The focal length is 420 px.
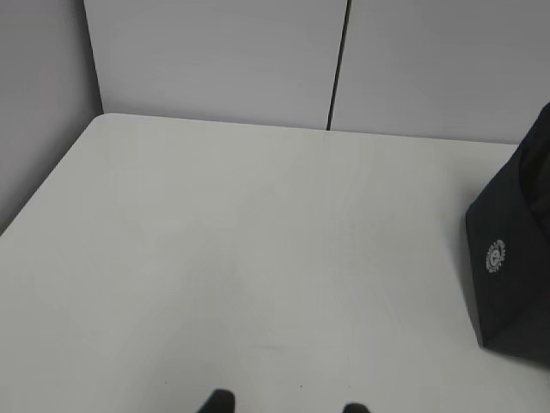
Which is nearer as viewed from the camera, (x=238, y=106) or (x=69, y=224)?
(x=69, y=224)

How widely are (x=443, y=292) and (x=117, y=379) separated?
0.350 metres

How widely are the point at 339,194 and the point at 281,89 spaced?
0.770 feet

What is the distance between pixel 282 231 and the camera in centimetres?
54.4

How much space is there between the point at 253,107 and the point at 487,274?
0.470m

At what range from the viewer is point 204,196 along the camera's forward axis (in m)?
0.589

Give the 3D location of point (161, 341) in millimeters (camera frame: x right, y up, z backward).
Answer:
(-112, -146, -418)

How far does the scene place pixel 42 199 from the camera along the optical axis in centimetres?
56.9

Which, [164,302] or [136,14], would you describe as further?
[136,14]

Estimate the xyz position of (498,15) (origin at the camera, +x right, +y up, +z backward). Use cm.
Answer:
(33.7, 26.6, -64.4)

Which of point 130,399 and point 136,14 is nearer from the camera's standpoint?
point 130,399

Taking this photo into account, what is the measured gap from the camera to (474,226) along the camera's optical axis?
0.536m

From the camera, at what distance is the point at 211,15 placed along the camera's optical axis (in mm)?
659

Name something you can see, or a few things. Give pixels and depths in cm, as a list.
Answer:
- small round white logo (497, 255): 45.0 cm

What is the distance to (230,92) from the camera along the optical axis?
743 millimetres

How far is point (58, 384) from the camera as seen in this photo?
1.253 feet

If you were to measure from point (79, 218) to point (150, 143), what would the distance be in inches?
7.36

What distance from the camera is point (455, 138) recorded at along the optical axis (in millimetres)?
783
